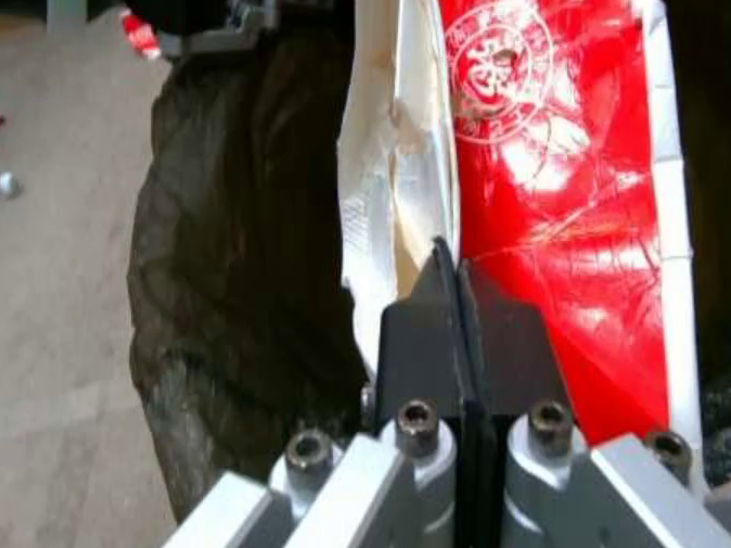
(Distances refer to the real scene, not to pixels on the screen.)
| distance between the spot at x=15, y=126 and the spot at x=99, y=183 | 408mm |
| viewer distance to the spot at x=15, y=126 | 1376mm |
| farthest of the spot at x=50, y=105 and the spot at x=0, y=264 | the spot at x=50, y=105 |
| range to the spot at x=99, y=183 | 1139mm |
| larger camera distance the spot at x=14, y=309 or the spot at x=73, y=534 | the spot at x=14, y=309 |
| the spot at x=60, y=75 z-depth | 1541mm |
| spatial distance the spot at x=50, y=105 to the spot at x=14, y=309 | 647mm |
